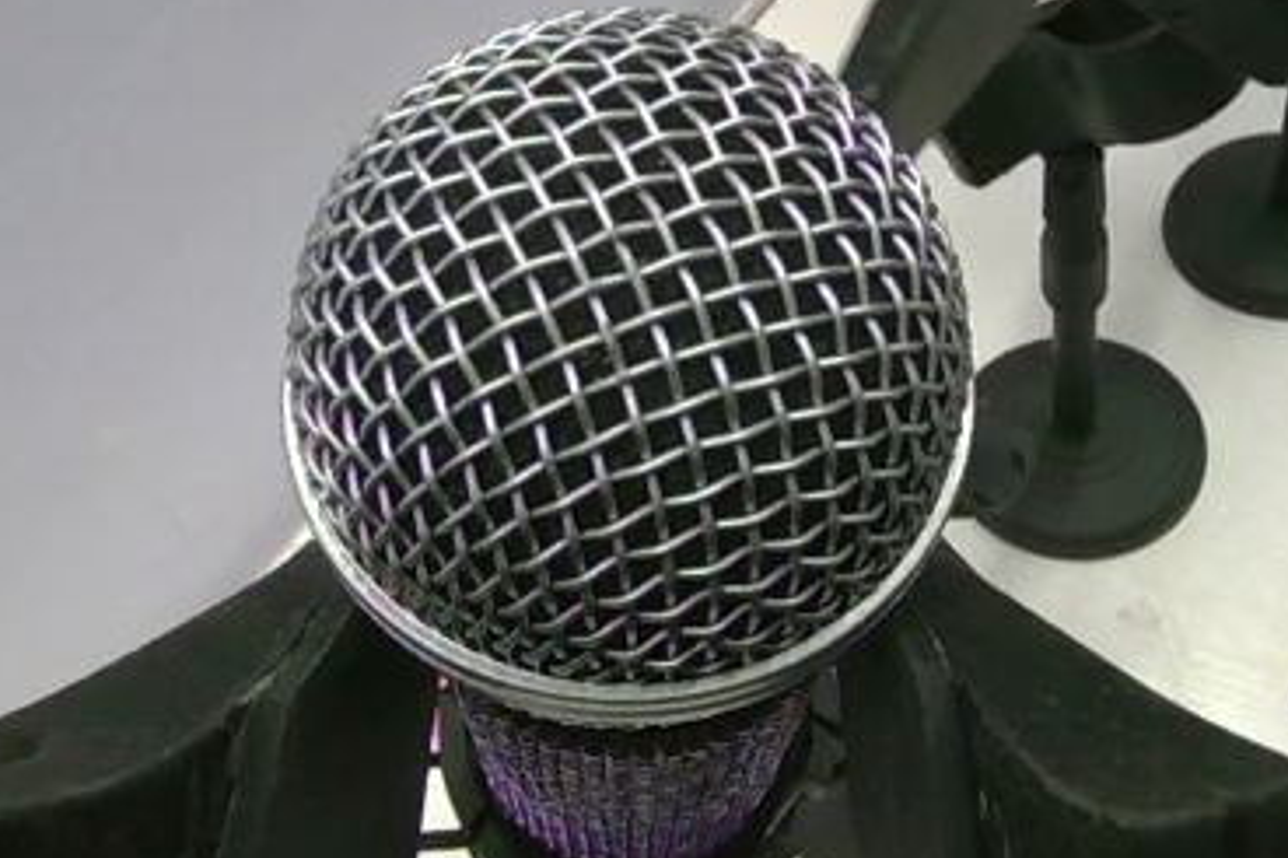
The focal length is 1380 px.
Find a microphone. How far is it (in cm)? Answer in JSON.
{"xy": [631, 404], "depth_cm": 8.3}
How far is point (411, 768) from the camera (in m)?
0.122
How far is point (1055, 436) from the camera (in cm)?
59.5
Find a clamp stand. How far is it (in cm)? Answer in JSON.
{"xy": [1282, 225], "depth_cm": 64.4}
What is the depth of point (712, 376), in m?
0.083
